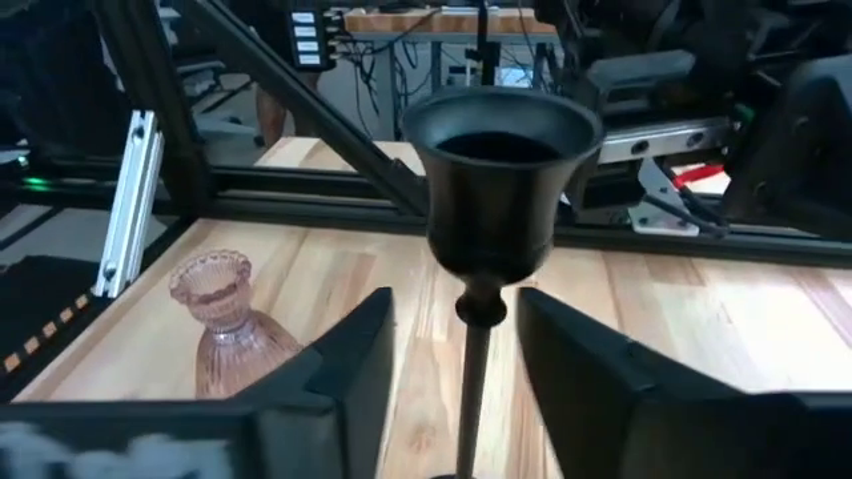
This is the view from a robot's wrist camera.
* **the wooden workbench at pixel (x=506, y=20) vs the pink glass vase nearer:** The pink glass vase.
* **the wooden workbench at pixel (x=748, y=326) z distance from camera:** 29.2 centimeters.
